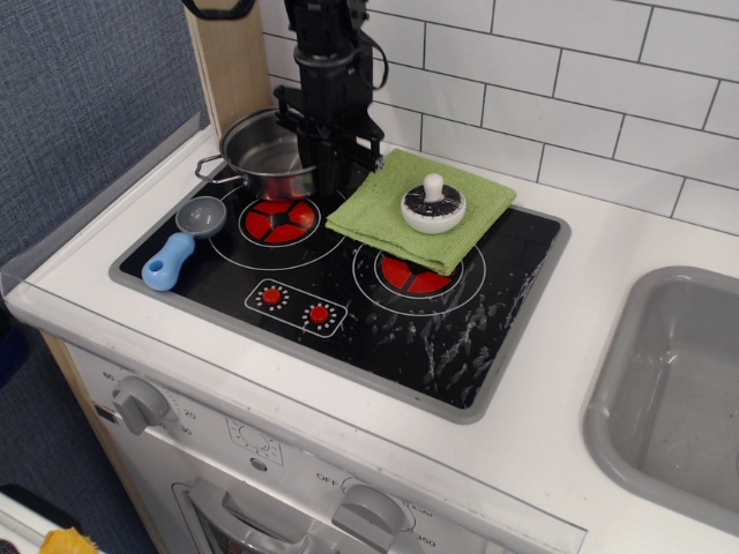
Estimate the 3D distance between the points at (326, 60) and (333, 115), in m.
0.042
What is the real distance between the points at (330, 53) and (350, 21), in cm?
2.4
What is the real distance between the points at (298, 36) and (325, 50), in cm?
1.9
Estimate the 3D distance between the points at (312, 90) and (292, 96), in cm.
3.7
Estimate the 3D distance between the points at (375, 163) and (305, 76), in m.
0.075
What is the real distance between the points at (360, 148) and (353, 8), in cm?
9.3
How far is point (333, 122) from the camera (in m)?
0.483
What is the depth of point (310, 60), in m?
0.454
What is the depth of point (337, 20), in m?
0.441
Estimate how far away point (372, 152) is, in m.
0.484
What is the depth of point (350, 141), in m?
0.499
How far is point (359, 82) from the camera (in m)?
0.489
